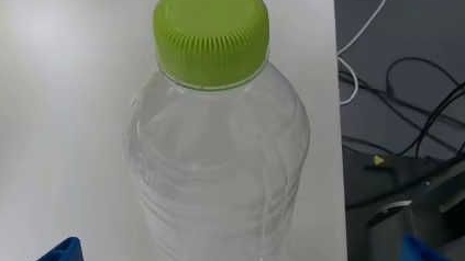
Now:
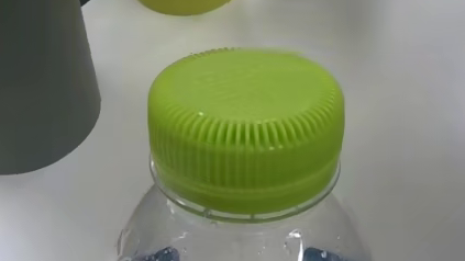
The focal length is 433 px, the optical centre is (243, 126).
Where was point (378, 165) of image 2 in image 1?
[152, 65]
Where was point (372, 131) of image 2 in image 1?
[140, 37]
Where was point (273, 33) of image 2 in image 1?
out of view
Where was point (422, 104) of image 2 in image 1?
out of view
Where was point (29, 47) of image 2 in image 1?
out of view
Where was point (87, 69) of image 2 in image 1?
out of view
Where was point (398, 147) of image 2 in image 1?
hidden
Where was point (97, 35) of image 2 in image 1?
out of view
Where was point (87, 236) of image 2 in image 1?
out of view
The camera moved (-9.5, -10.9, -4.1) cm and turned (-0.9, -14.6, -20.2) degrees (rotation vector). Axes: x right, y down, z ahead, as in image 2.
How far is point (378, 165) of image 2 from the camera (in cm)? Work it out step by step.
Match in image 1: (152, 65)
Lens distortion: small
With the camera's turn undone = (152, 65) rotated by (0.9, 14.6, 20.2) degrees = (289, 51)
Disparity in y = 51 - 165 = -114 px
Pixels from centre = 51 - 126 = -75 px
Depth = (focal length * move down - pixels from centre * move ahead) / disparity = (433 * (-10.9) - (-75) * (-4.1)) / (-114) = (-4719.7 - 307.5) / (-114) = -5027.2 / (-114) = 44.1 cm
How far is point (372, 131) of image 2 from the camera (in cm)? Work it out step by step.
Match in image 1: (140, 37)
Lens distortion: small
With the camera's turn undone = (140, 37) rotated by (0.9, 14.6, 20.2) degrees = (287, 21)
Disparity in y = 21 - 131 = -110 px
Pixels from centre = 21 - 126 = -105 px
Depth = (focal length * move down - pixels from centre * move ahead) / disparity = (433 * (-10.9) - (-105) * (-4.1)) / (-110) = (-4719.7 - 430.5) / (-110) = -5150.2 / (-110) = 46.8 cm
